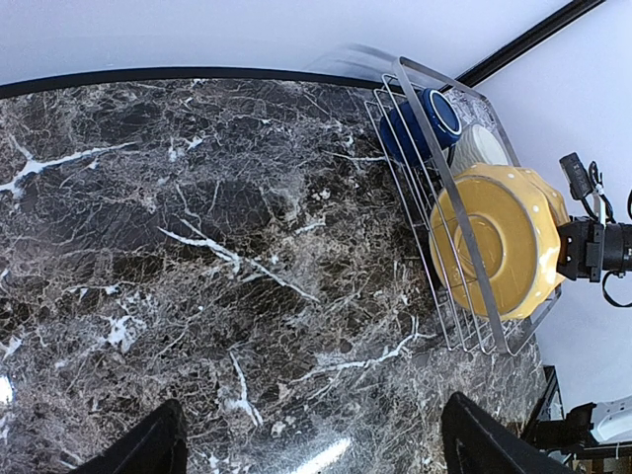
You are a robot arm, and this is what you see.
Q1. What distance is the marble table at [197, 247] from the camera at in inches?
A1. 11 in

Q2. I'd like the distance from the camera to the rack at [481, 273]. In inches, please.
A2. 13 in

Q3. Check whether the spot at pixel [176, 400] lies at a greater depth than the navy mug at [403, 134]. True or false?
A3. False

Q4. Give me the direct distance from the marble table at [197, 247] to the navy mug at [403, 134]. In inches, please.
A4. 12 in

